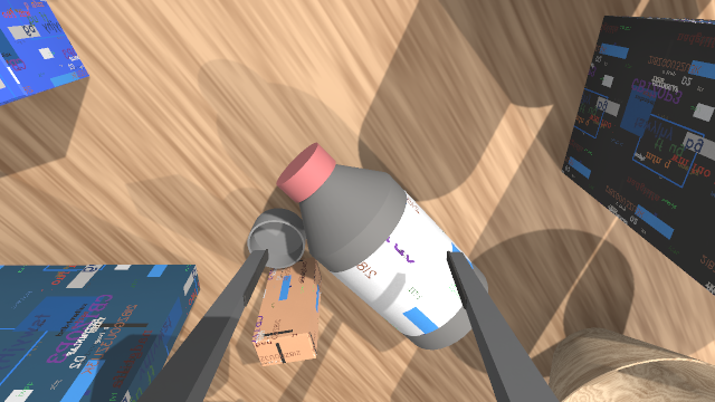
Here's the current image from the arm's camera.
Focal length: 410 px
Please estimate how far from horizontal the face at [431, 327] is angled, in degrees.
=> About 8°
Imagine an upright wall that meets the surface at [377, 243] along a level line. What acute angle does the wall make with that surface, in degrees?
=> About 73°
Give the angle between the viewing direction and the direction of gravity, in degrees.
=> About 27°
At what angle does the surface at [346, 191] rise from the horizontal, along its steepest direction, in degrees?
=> About 51°
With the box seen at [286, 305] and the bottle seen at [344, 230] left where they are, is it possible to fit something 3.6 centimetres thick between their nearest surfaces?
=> No
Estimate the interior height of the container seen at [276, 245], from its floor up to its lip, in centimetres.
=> About 1.2 centimetres
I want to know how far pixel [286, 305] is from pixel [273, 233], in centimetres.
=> About 4.8 centimetres
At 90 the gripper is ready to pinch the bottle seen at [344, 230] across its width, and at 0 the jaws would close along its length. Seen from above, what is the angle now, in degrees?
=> About 48°
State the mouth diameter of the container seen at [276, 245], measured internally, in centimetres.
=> About 3.2 centimetres
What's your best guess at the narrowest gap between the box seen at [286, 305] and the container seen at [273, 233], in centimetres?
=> About 0.6 centimetres
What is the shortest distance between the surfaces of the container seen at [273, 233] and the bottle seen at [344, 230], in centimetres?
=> About 0.8 centimetres
